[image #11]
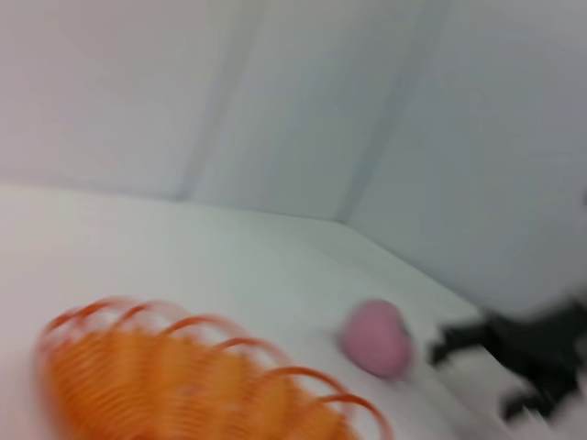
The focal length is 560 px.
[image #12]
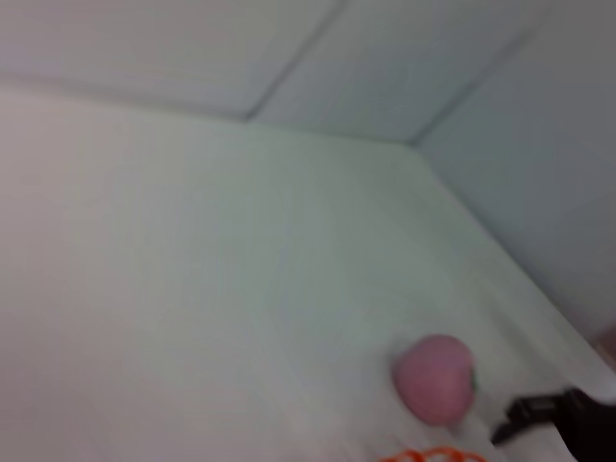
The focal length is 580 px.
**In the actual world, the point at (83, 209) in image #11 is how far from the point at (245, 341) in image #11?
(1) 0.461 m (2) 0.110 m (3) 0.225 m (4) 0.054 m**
(3)

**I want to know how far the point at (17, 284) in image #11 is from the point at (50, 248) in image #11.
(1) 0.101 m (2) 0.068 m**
(2)

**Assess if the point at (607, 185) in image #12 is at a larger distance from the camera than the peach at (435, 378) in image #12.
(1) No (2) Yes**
(2)

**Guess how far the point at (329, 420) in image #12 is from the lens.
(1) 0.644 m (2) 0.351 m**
(2)

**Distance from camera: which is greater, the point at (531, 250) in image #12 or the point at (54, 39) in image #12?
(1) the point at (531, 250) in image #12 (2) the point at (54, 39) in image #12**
(1)

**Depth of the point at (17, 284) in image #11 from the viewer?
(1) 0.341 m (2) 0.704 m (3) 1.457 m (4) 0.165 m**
(1)

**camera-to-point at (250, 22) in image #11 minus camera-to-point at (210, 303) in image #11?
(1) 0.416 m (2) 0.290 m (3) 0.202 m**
(3)

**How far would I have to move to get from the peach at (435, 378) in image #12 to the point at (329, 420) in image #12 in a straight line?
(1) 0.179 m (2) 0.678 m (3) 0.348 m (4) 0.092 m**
(4)

